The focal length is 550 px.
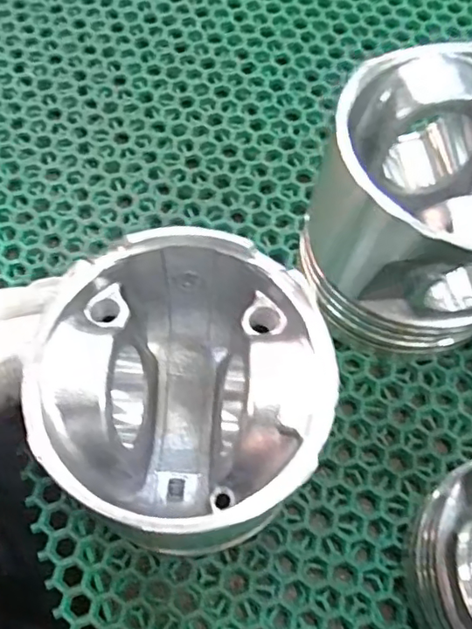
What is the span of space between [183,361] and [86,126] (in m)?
0.172

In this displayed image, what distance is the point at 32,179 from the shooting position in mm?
300

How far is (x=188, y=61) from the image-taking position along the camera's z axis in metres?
0.346

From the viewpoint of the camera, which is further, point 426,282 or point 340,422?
point 340,422

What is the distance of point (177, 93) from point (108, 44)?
5.8cm

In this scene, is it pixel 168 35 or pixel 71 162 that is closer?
pixel 71 162

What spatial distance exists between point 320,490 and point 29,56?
301mm

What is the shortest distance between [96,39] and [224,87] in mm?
87

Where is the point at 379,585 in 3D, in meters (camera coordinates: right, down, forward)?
(0.057, 0.110, 0.215)

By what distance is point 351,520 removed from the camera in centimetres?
22.8

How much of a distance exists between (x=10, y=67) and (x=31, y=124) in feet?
0.156

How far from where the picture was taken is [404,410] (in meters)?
0.251

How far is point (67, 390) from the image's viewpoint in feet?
0.528

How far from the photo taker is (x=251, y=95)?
335 mm

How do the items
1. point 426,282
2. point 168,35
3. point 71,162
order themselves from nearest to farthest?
point 426,282, point 71,162, point 168,35

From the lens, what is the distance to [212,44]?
0.353 m

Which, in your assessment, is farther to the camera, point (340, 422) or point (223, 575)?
point (340, 422)

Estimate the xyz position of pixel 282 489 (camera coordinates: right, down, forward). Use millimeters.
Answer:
(12, 48, 145)

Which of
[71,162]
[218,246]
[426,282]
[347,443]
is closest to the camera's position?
[218,246]

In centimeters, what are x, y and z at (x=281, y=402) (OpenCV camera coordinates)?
(1.3, 2.7, 16.4)

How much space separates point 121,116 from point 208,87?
5.2 cm

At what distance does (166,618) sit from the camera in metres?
0.204

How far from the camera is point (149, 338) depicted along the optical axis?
212 mm
